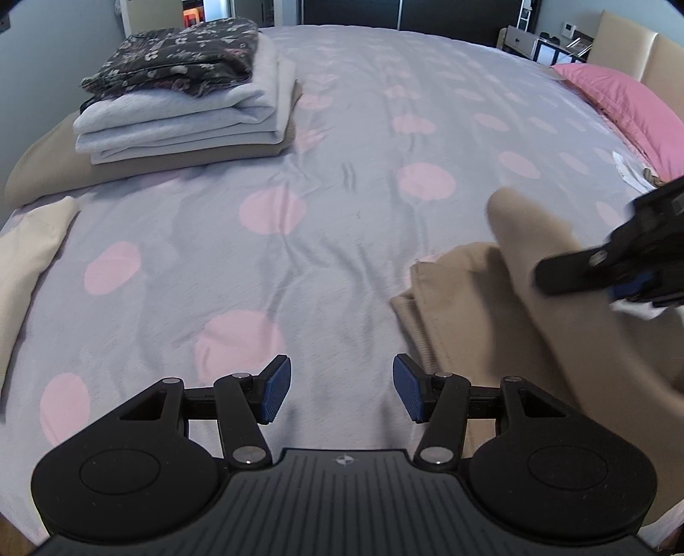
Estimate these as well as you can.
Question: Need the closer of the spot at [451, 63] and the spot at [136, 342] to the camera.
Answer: the spot at [136, 342]

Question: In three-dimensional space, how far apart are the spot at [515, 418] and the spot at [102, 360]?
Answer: 28.7 cm

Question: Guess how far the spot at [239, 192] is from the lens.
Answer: 32.3 cm

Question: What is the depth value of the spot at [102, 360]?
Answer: 20.8 cm

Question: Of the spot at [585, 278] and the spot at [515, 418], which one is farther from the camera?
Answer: the spot at [585, 278]

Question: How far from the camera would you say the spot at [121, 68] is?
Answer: 23.2 cm

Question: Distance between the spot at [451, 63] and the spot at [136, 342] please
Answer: 101.1 cm

